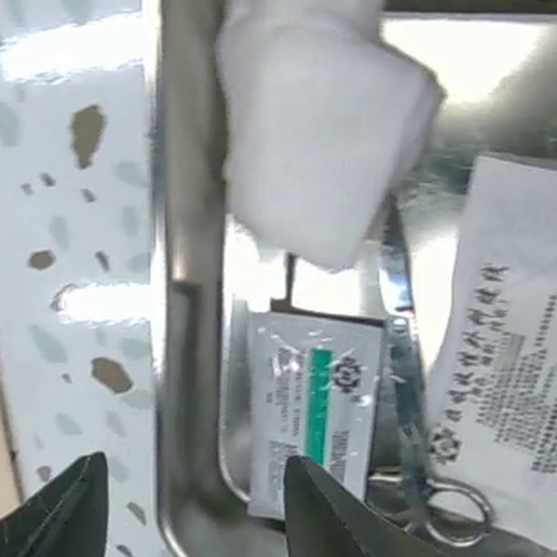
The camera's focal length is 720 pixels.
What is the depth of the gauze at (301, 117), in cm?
23.0
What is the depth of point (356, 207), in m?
0.221
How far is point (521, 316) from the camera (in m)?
0.225
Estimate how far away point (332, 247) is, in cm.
22.8
